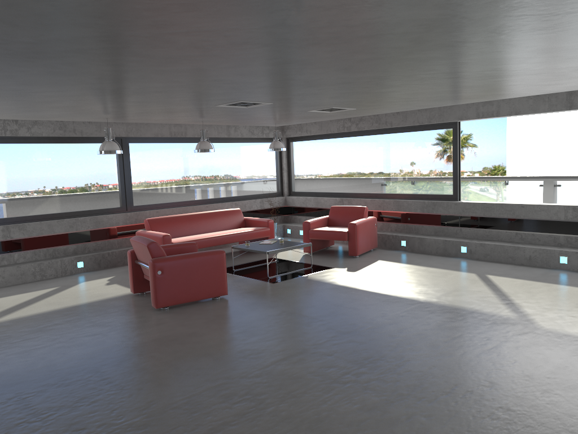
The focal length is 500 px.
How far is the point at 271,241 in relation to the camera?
9.03 m

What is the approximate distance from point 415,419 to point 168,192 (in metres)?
8.21

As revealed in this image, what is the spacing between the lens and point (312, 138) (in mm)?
12103

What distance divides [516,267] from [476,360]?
4124mm

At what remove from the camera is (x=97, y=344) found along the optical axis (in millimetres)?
5290

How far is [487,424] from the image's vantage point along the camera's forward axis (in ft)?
11.2

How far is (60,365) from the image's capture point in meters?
4.76

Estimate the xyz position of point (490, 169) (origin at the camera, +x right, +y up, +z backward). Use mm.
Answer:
(9864, 2310, -24538)

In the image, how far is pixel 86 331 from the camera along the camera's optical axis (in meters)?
5.71

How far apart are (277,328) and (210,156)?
21.6 ft

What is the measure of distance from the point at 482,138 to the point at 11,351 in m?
23.5

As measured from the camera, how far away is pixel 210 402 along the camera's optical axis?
389cm

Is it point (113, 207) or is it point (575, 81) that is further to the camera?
point (113, 207)

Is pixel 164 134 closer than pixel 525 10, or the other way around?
pixel 525 10

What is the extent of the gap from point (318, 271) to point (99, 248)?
14.1 feet

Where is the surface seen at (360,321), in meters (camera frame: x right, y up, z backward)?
(0.82, -1.18, -5.70)

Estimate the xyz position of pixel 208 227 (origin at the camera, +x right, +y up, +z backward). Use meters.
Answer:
(-1.64, -0.21, -10.21)

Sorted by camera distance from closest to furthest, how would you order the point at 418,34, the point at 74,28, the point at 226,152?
the point at 74,28
the point at 418,34
the point at 226,152

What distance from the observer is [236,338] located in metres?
5.31

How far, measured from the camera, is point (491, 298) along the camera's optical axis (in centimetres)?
640

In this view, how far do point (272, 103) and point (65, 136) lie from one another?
14.5 feet

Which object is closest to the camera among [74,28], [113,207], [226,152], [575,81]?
[74,28]

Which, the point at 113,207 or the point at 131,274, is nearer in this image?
the point at 131,274
